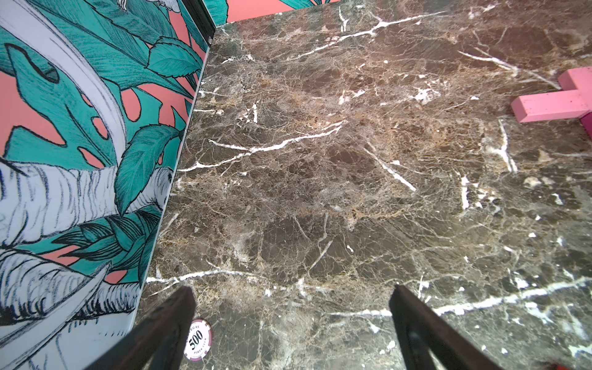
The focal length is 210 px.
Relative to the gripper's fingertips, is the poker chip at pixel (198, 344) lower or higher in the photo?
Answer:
In the photo, the poker chip at pixel (198, 344) appears lower than the gripper's fingertips.
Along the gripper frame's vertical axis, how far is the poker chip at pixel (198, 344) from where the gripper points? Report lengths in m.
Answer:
It's 0.194 m down.
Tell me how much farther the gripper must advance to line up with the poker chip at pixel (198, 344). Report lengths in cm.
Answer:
7.7 cm more.
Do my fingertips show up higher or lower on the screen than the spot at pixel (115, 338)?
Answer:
In the image, the fingertips appear higher than the spot at pixel (115, 338).
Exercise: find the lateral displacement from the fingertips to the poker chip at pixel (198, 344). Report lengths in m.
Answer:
Probably 0.112 m left.
